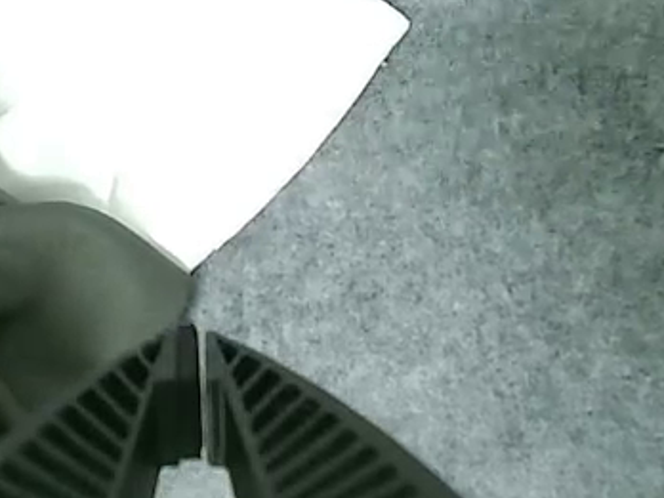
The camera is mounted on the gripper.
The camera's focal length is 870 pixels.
Based on this photo, what's the distance between the spot at pixel (582, 264) and the white shirt seen at (157, 69)? Give it in cm. Reply in plain English.
Straight-line distance, the spot at pixel (582, 264) to the white shirt seen at (157, 69): 14.5 cm.
Give the 3D distance separating the spot at pixel (575, 161) and the spot at pixel (611, 315). Give it in cm. Reply in plain English.
The distance separating the spot at pixel (575, 161) and the spot at pixel (611, 315) is roughly 4.9 cm.
From where this photo was taken, how far away is the white shirt seen at (157, 69)? Give it in cm. Reply in plain English.
In camera coordinates, the white shirt seen at (157, 69) has a depth of 26.8 cm.
Give an estimate of the distance between the spot at pixel (306, 201) and the spot at pixel (256, 65). Give it in cm. Reply in plain English.
The vector from the spot at pixel (306, 201) to the spot at pixel (256, 65) has a length of 4.5 cm.
i need the depth for the spot at pixel (582, 264)
Give it in cm. Reply in plain English.
Seen from the camera, the spot at pixel (582, 264) lies at a depth of 27.8 cm.
Could you work out the distance between the spot at pixel (142, 67) and the spot at pixel (166, 186)? Give it in cm. Reply in plain English.
As the crow flies, the spot at pixel (142, 67) to the spot at pixel (166, 186) is 3.8 cm.
